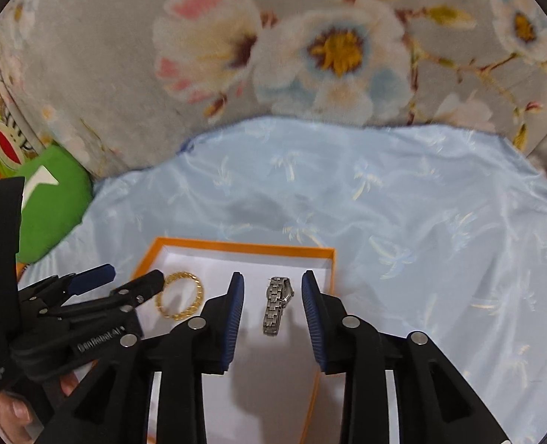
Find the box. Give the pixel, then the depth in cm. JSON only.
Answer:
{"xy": [241, 247], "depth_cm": 22.4}

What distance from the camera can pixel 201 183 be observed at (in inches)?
12.65

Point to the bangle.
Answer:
(180,294)

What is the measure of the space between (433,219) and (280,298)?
0.18m

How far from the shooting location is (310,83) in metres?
0.27

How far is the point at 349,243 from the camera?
22.0 cm

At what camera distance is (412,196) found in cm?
22.1

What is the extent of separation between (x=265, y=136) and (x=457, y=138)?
0.990 feet

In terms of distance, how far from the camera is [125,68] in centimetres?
24.5

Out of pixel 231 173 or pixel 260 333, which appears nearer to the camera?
pixel 260 333

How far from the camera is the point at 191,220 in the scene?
30.0cm

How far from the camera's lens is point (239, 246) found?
8.80 inches

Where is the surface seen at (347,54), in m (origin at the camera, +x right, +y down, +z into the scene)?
(0.091, -0.205, 0.218)

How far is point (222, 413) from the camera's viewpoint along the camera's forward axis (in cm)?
13.5

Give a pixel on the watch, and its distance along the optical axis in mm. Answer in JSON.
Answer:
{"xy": [277, 306], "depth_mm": 185}

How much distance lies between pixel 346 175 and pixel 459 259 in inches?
6.13

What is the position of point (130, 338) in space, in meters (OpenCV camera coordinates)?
(-0.048, 0.039, 0.059)

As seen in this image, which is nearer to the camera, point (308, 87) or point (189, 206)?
point (308, 87)

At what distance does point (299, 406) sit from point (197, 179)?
1.026ft

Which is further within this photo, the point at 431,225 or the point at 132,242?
the point at 132,242
